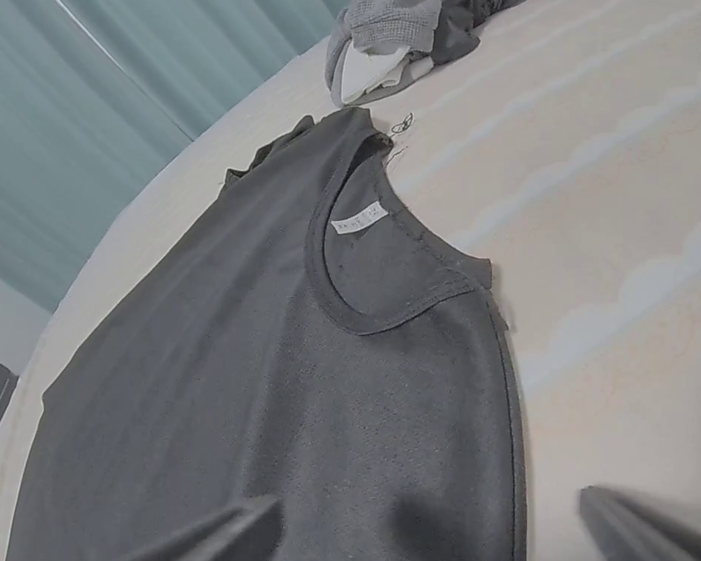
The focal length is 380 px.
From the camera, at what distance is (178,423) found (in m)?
0.22

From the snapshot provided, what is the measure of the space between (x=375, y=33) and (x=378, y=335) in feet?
0.95

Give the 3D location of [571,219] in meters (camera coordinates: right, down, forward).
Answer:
(0.089, -0.026, 0.139)

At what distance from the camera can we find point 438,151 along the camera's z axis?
0.24m

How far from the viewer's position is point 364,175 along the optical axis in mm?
267

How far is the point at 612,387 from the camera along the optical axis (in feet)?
0.30

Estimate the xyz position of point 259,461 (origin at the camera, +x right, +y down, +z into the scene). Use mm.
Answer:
(-43, 80, 163)

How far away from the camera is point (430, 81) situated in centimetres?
33.1

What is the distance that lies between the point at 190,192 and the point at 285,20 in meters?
1.06

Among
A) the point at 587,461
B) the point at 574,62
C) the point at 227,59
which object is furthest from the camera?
the point at 227,59

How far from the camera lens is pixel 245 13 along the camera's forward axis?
4.257 ft

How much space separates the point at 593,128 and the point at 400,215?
113 mm

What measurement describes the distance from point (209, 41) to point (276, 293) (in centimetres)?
155.2

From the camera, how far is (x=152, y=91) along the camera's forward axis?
1.48m

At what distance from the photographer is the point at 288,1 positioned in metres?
1.27

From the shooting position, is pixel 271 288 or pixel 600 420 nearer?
pixel 600 420

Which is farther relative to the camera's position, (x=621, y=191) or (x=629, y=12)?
(x=629, y=12)

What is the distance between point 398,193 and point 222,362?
148 mm

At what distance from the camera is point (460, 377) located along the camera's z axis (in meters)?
0.13

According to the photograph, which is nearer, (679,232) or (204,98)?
(679,232)

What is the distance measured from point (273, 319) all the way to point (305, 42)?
58.89 inches

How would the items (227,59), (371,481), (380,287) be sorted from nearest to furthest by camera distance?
(371,481) < (380,287) < (227,59)

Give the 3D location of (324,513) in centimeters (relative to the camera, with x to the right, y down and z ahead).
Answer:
(-1.2, 8.4, 12.7)
